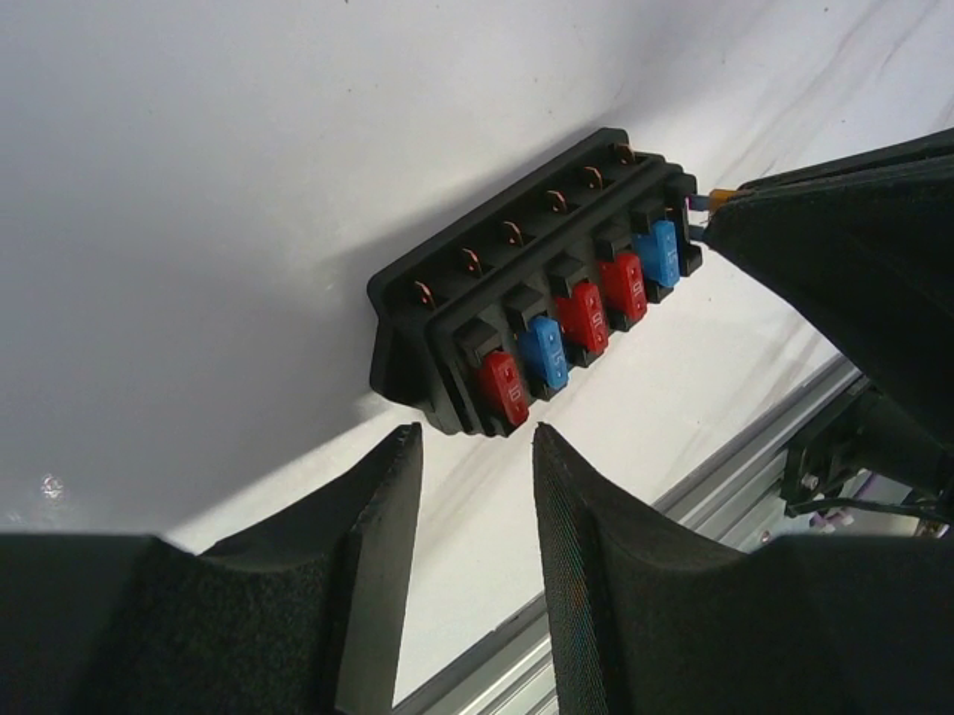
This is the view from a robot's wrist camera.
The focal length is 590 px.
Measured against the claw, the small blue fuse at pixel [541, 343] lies right.
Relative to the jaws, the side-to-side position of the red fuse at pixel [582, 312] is 32 mm right.
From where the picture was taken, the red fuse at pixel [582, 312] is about 143 mm away.
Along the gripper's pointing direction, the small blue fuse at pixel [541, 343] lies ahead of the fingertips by 8 mm.
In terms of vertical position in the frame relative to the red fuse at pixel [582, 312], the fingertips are further down.
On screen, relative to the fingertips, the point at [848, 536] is lower.
